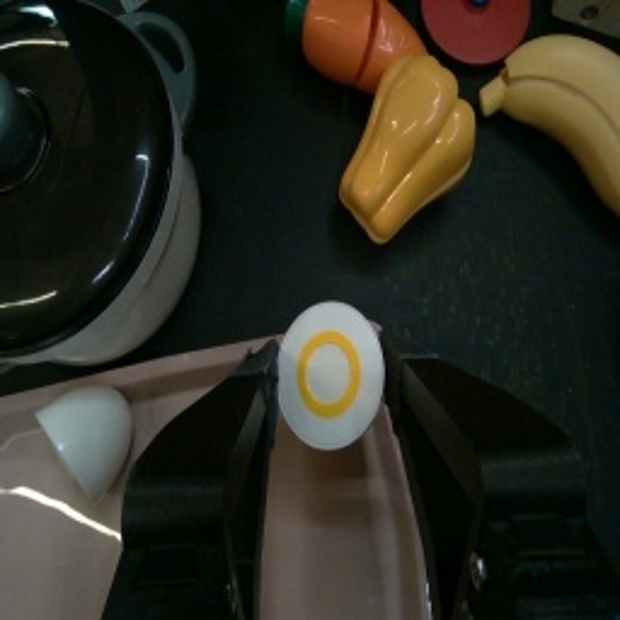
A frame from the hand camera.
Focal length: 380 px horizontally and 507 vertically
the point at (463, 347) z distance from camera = 189 millimetres
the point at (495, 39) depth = 214 millimetres
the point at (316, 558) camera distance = 170 millimetres
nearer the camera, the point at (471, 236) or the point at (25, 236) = The point at (25, 236)
